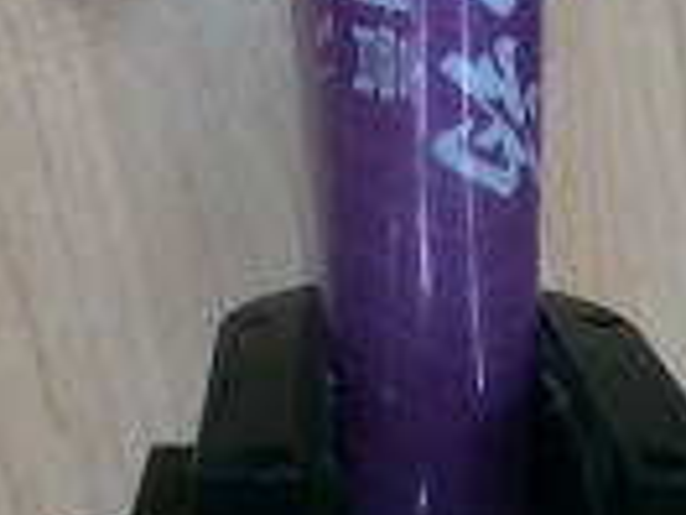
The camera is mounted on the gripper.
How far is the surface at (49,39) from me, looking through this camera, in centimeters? About 27.1 centimetres.
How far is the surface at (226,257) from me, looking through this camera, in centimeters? About 28.9 centimetres.
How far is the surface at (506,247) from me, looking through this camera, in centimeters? About 8.6 centimetres.
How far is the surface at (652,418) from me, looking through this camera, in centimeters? About 8.3 centimetres.
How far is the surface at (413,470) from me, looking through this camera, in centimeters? About 8.7 centimetres.
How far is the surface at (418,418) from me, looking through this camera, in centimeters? About 8.7 centimetres.
